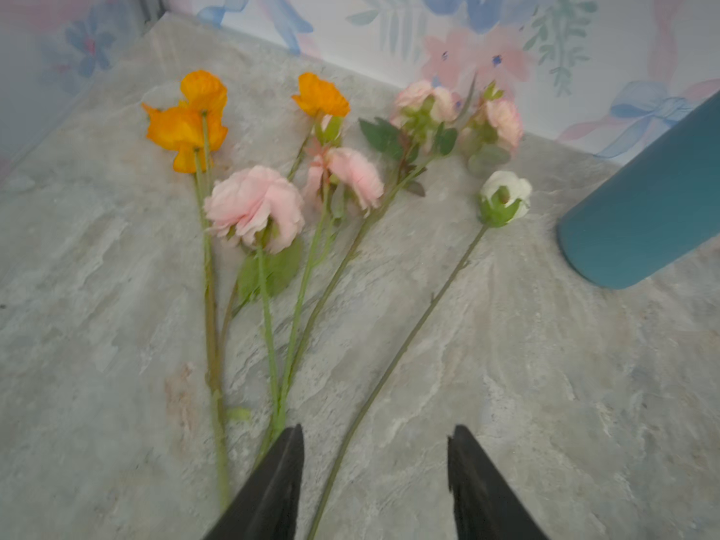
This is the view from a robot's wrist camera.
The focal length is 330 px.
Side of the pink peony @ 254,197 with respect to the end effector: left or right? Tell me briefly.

Easy: left.

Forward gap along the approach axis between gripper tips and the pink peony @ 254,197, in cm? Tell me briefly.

About 17.9 cm along the axis.

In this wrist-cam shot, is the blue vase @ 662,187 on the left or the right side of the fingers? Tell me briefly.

right

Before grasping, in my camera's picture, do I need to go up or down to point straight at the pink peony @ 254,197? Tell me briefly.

It's up.

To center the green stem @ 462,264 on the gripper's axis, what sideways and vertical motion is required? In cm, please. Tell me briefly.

Move 9.2 cm to the right and 6.8 cm down.

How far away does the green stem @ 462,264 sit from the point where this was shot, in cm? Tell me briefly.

33.2 cm from the camera.

